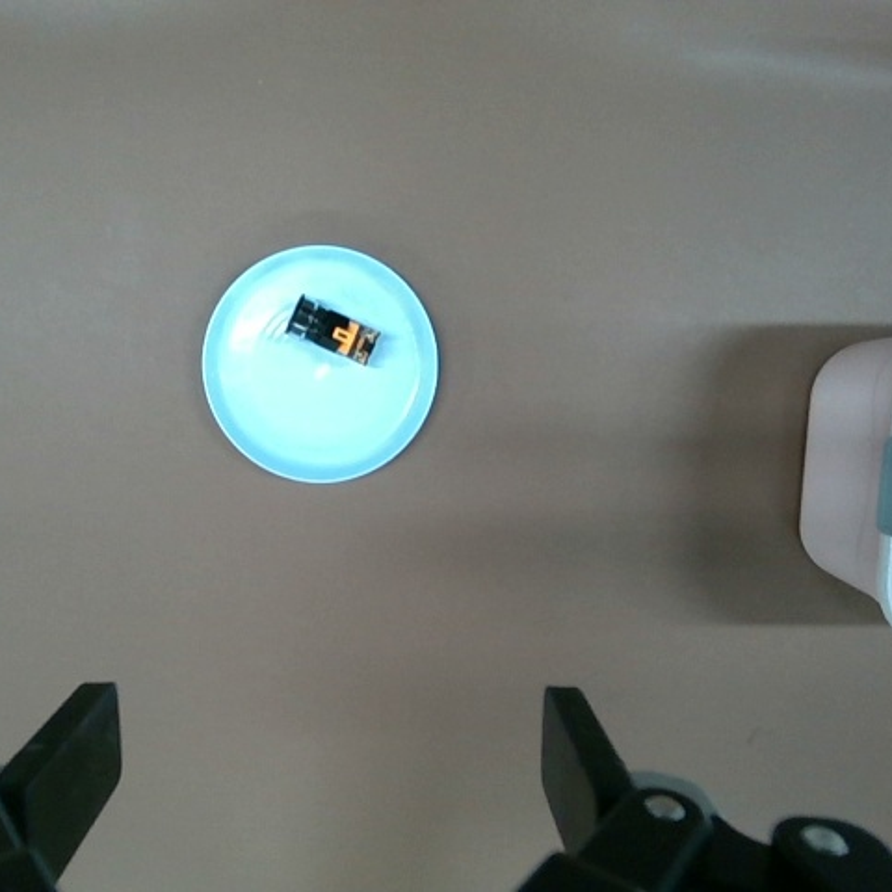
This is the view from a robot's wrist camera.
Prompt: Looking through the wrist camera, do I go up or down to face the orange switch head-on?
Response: Up.

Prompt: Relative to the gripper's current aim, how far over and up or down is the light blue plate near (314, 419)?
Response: 0.040m to the left, 0.053m up.

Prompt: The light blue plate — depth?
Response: Approximately 0.585m.

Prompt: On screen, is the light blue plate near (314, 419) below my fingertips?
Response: No.

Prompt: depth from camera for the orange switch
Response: Approximately 0.544m.

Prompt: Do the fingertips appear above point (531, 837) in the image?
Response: Yes.

